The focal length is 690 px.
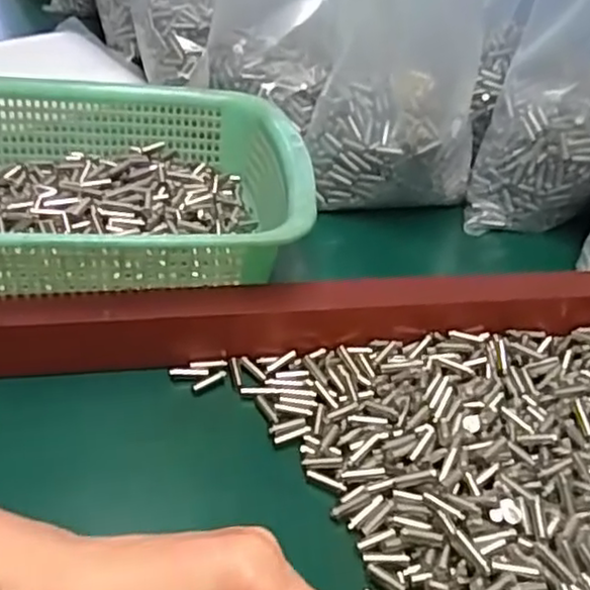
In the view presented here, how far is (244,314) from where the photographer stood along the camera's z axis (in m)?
0.39

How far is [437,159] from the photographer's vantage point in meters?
0.51

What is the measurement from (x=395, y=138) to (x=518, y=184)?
106 millimetres

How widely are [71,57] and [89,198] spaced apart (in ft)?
1.14

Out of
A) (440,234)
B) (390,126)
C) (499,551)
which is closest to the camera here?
(499,551)

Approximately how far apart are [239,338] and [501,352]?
15.6 centimetres

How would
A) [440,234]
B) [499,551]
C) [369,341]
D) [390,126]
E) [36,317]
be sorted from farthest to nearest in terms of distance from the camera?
[440,234]
[390,126]
[369,341]
[36,317]
[499,551]

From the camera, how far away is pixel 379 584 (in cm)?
30.4

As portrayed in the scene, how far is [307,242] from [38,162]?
0.22 m

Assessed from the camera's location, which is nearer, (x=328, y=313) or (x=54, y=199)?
(x=328, y=313)

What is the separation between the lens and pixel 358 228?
559 millimetres

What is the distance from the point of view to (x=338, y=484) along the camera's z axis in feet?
1.12

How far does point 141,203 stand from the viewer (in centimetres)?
45.7

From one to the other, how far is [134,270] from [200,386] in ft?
0.24

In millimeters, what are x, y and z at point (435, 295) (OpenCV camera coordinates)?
(84, 0, 410)

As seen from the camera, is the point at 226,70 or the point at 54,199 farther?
the point at 226,70

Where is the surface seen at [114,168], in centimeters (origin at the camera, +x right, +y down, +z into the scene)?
(-13.0, -9.1, 49.4)

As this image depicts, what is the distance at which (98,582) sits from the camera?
0.23 meters

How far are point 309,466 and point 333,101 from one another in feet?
0.95

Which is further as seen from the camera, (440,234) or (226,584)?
(440,234)

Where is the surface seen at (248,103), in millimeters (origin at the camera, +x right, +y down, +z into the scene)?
(-37, -150, 534)

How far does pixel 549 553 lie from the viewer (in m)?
0.30

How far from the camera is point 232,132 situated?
0.54m
